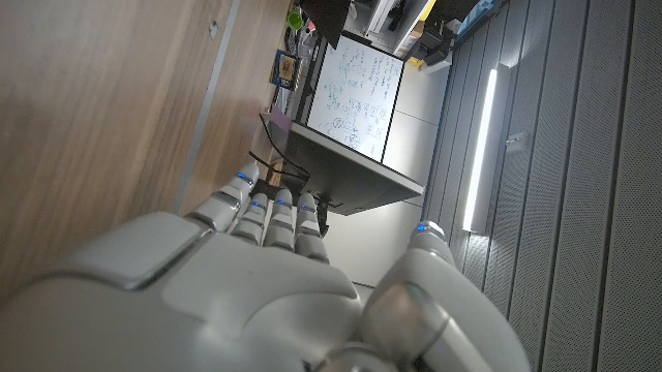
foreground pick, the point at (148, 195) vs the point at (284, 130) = point at (148, 195)
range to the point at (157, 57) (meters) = 0.16
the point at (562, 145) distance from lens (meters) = 1.34
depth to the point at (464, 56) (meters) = 2.46
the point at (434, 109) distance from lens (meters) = 2.58
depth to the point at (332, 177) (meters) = 0.67
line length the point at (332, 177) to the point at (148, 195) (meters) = 0.51
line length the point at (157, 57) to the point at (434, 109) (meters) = 2.87
